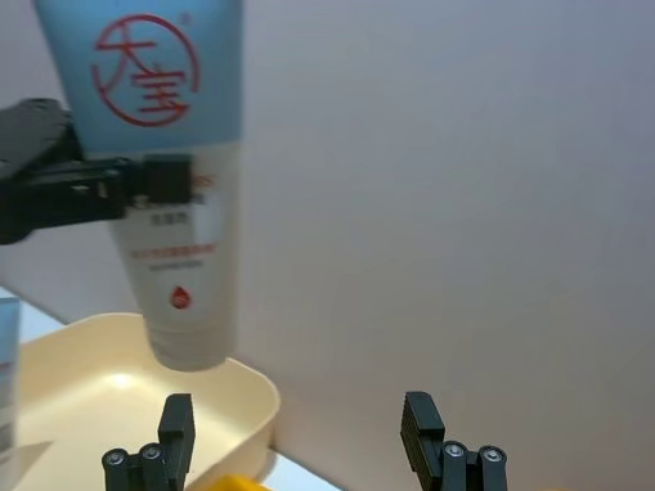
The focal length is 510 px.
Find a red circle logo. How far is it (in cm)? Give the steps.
Position in the image: (144, 71)
Endpoints: (95, 45), (194, 95)
Size in pixels = √((194 − 95)² + (95 − 45)²) = 111 px
Physical size ≈ 3.5 cm
Depth = focal length × physical size / size in pixels = 510 × 3.5 / 111 = 16.1 cm
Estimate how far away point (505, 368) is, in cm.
34.8
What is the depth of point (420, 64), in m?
0.321
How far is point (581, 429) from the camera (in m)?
0.329
